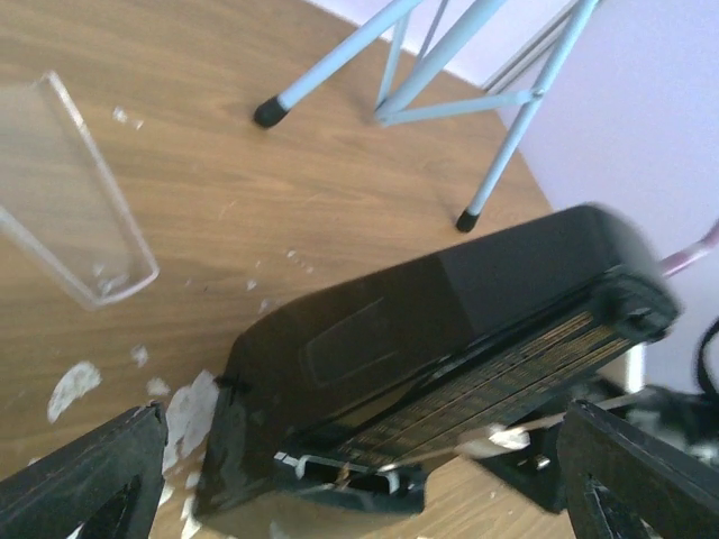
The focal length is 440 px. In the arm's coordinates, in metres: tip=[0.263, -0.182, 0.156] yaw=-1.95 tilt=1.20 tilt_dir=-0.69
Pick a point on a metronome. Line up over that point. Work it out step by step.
Metronome: at (449, 348)
Going straight down, the gripper lands at: (152, 521)
Gap right in the picture ≈ 0.035 m
Gap up in the picture ≈ 0.031 m
Picture right, in the arm's axes = (cos(yaw), sin(yaw)) = (cos(-1.95), sin(-1.95)) = (-0.370, -0.929)
Picture up, in the arm's axes = (-sin(yaw), cos(yaw)) = (0.929, -0.370)
Move = gap right × picture right + gap up × picture up = 0.035 × (-0.370, -0.929) + 0.031 × (0.929, -0.370) = (0.016, -0.044) m
Target = tip + move = (0.263, -0.182) + (0.016, -0.044) = (0.279, -0.226) m
Length of the move = √(0.016² + (-0.044)²) = 0.047 m
Lined up to begin with (within 0.02 m)? 0.047 ≥ 0.02, so no
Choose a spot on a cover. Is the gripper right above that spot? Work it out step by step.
Cover: at (67, 213)
Going straight down, the gripper lands at: (152, 521)
Gap right in the picture ≈ -0.081 m
Gap up in the picture ≈ 0.136 m
Picture right, in the arm's axes = (cos(yaw), sin(yaw)) = (cos(-1.95), sin(-1.95)) = (-0.370, -0.929)
Picture up, in the arm's axes = (-sin(yaw), cos(yaw)) = (0.929, -0.370)
Move = gap right × picture right + gap up × picture up = -0.081 × (-0.370, -0.929) + 0.136 × (0.929, -0.370) = (0.156, 0.025) m
Target = tip + move = (0.263, -0.182) + (0.156, 0.025) = (0.419, -0.157) m
Length of the move = √(0.156² + 0.025²) = 0.158 m
Lined up (within 0.02 m)? 0.158 ≥ 0.02, so no
